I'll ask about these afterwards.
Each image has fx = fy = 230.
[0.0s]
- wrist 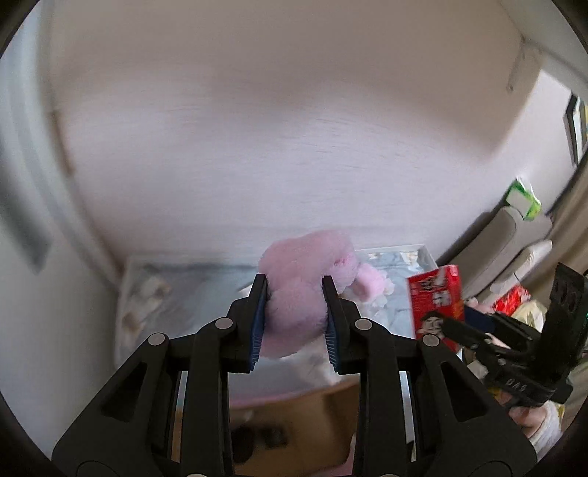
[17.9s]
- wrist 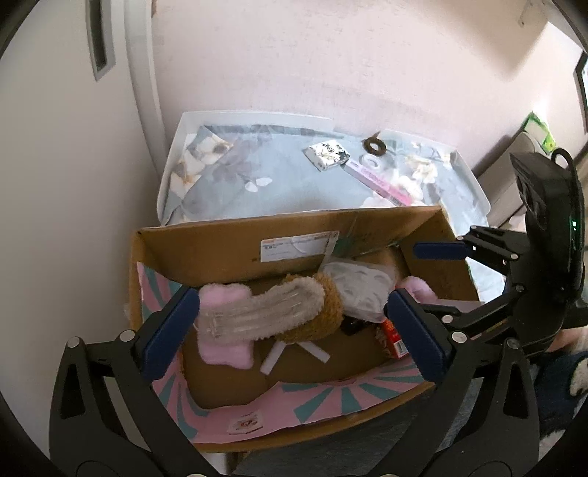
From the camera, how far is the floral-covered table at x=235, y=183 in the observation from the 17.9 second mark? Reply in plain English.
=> The z-distance from the camera to the floral-covered table at x=235, y=183 in the observation from the 17.9 second mark is 31.5 cm.
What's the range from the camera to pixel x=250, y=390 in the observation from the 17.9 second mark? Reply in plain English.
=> Pixel x=250, y=390 in the observation from the 17.9 second mark is at a depth of 19.8 cm.
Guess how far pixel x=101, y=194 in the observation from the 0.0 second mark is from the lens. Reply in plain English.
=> The estimated depth of pixel x=101, y=194 in the observation from the 0.0 second mark from the camera is 22.9 cm.
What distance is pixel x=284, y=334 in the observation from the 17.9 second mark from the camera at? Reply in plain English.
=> Relative to the camera, pixel x=284, y=334 in the observation from the 17.9 second mark sits at a depth of 19.7 cm.
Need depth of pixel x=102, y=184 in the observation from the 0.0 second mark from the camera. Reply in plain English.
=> Looking through the camera, pixel x=102, y=184 in the observation from the 0.0 second mark is about 21.9 cm away.
